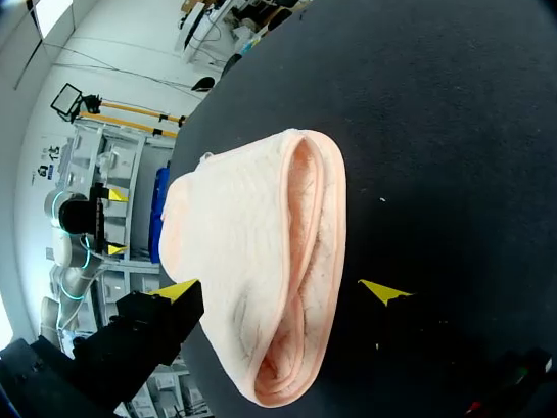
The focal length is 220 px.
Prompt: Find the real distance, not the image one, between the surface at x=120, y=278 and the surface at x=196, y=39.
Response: 2.36 m.

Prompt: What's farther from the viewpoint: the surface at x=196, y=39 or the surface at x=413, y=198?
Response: The surface at x=196, y=39.

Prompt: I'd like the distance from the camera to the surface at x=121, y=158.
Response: 1.48 m.

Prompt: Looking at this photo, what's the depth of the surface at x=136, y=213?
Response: 1.65 m.

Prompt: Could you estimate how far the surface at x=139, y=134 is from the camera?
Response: 1.54 m.

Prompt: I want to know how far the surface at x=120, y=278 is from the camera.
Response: 1.50 m.

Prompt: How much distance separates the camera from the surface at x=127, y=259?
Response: 1.51 m.

